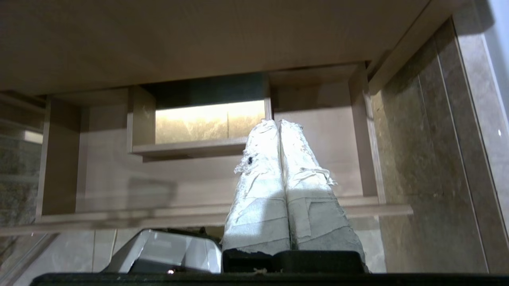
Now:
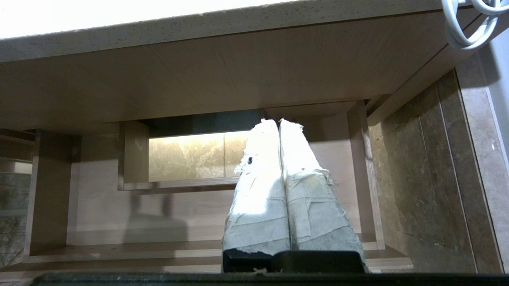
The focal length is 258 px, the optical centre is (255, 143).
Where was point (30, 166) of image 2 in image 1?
[40, 135]
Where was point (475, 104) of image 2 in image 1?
[471, 50]
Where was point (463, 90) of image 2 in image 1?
[460, 37]
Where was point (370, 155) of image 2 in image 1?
[370, 115]
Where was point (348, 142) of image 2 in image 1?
[349, 108]
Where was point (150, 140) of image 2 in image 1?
[157, 111]
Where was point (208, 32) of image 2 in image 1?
out of view
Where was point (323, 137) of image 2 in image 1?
[324, 103]
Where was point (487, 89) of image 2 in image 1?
[482, 34]
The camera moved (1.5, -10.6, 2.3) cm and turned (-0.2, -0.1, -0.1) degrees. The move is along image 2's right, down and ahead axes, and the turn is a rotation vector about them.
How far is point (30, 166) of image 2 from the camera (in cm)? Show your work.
In image 1: (40, 135)
Lens distortion: small
Corrected for the turn = (40, 135) rotated by (0.2, 0.1, 0.1) degrees = (41, 134)
Disparity in y = 134 − 166 = -32 px
Pixels from centre = 134 − 143 = -9 px
Depth = (focal length × move down − pixels from centre × move ahead) ÷ disparity = (258 × (-10.6) − (-9) × 2.3) ÷ (-32) = (-2734.8 − (-20.7)) ÷ (-32) = -2714.1 ÷ (-32) = 84.8 cm
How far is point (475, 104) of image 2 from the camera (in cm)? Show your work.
In image 1: (471, 50)
Lens distortion: small
Corrected for the turn = (471, 50) rotated by (0.2, 0.1, 0.1) degrees = (472, 49)
Disparity in y = 49 − 104 = -55 px
Pixels from centre = 49 − 143 = -94 px
Depth = (focal length × move down − pixels from centre × move ahead) ÷ disparity = (258 × (-10.6) − (-94) × 2.3) ÷ (-55) = (-2734.8 − (-216.2)) ÷ (-55) = -2518.6 ÷ (-55) = 45.8 cm
